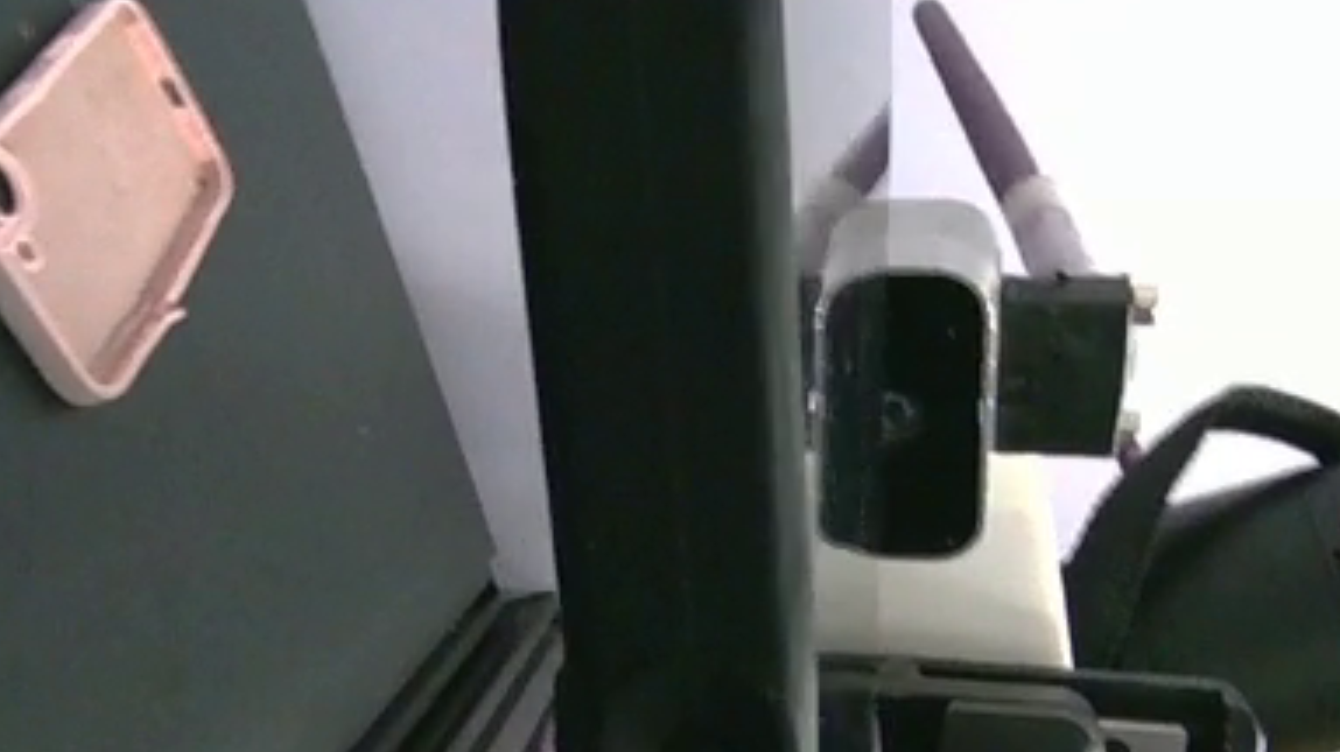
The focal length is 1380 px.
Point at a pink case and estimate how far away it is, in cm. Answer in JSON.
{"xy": [85, 197], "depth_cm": 41.0}
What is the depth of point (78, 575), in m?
0.371
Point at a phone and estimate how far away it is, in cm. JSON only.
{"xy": [666, 424], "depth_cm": 7.0}
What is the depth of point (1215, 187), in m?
0.683
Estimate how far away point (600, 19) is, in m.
0.064
